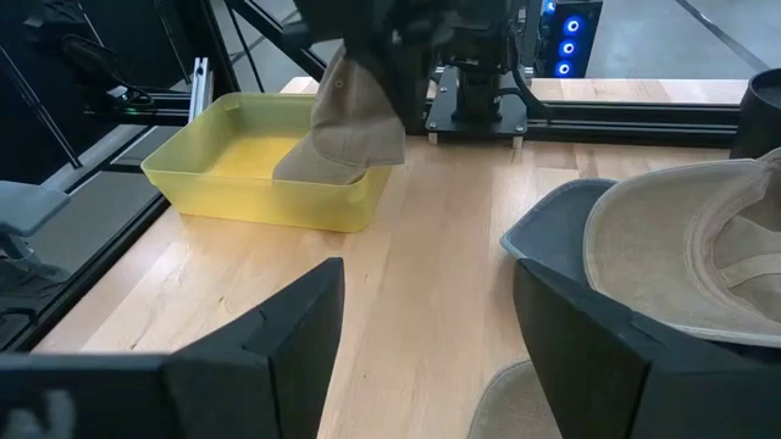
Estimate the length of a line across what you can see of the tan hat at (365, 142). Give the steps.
Physical size ≈ 9.4 cm
Edge pixels: (311, 114), (403, 162)
Size in the image = sqrt((403 - 311)^2 + (162 - 114)^2) = 104 px
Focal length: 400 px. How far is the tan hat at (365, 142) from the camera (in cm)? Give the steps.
Distance = focal length * physical size / size in the image = 400 * 9.4 / 104 = 36.2 cm
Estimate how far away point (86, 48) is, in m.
0.583
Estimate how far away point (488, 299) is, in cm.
33.4
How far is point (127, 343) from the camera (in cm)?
33.2
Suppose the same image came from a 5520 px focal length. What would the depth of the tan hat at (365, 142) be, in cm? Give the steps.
Distance = focal length * physical size / size in the image = 5520 * 9.4 / 104 = 498.9 cm
